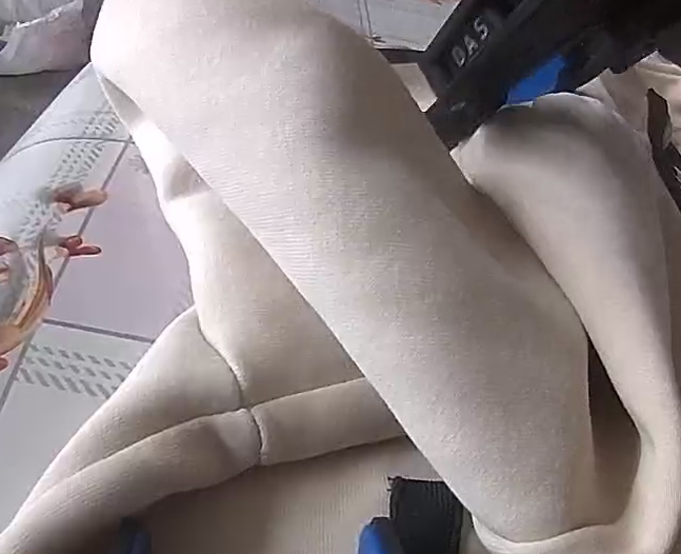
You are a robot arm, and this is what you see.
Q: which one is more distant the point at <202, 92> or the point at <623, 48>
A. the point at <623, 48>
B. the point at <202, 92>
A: A
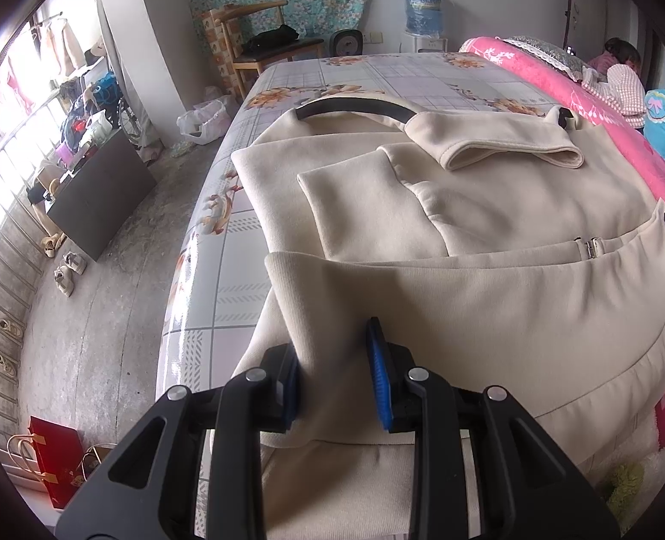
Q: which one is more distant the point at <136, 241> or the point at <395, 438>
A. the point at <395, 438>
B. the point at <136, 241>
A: B
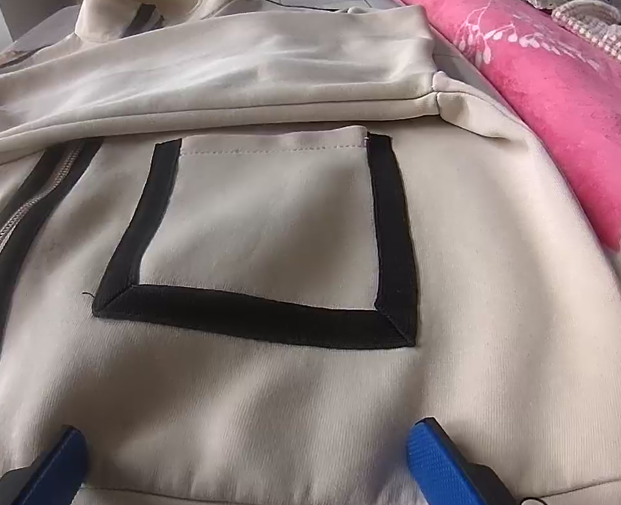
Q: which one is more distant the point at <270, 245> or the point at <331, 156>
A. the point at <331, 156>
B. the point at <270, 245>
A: A
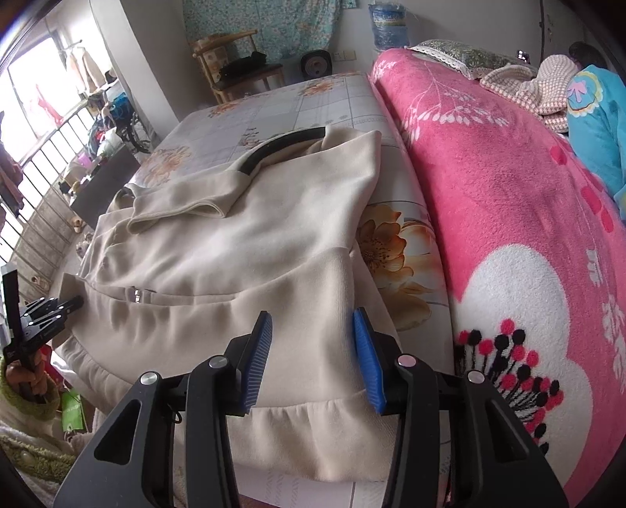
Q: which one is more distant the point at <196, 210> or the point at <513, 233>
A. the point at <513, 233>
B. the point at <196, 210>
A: B
